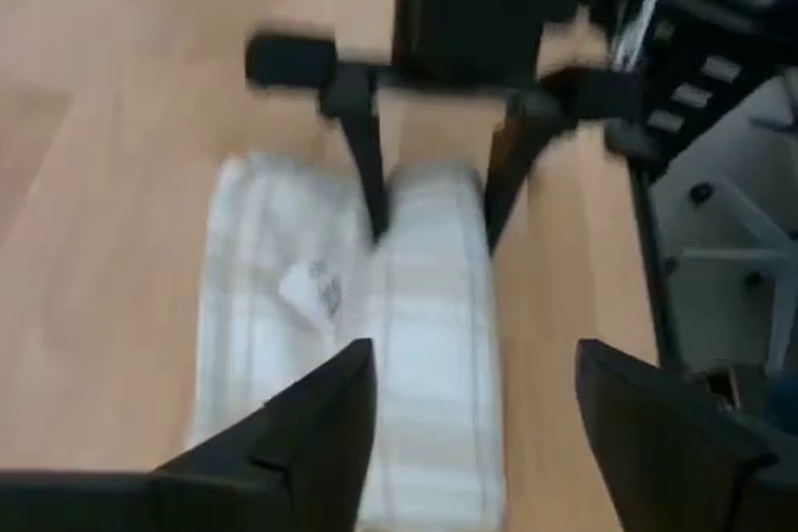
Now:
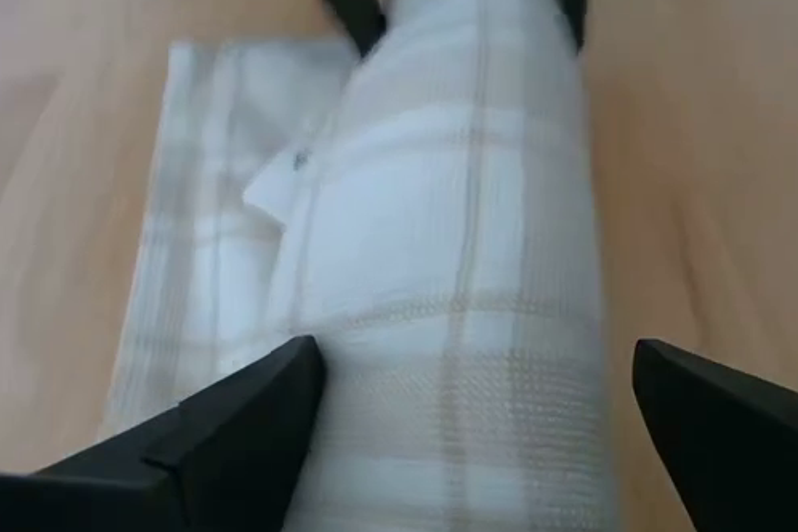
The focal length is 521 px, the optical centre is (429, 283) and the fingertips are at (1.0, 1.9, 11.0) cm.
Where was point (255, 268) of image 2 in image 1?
[284, 345]
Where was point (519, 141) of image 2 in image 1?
[487, 331]
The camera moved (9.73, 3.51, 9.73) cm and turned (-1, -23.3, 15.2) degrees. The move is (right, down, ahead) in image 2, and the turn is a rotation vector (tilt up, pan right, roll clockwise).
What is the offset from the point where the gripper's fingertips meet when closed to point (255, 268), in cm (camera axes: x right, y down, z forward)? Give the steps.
Match in image 1: (284, 345)
Lens distortion: small
Without the rotation = (284, 345) rotated by (1, 23.3, -15.2) degrees = (517, 342)
Parallax in x = 517 - 255 = 262 px
Pixels from centre = 517 - 429 = 88 px
Depth = (focal length · move right - pixels from centre · move ahead) / parallax = (521 · 9.73 - 88 · 9.73) / 262 = (5069.33 - 856.24) / 262 = 4213.09 / 262 = 16.1 cm
Right of the camera = (x - centre x) · depth / focal length = (255 - 429) · 16.1 / 521 = -5.4 cm
Down from the camera = (y - centre y) · depth / focal length = (268 - 283) · 16.1 / 521 = -0.5 cm
Offset = (right, down, depth) - fingertips = (-5.4, -0.5, 16.1) - (1.0, 1.9, 11.0) = (-6.4, -2.4, 5.1) cm
Between the fingers? no
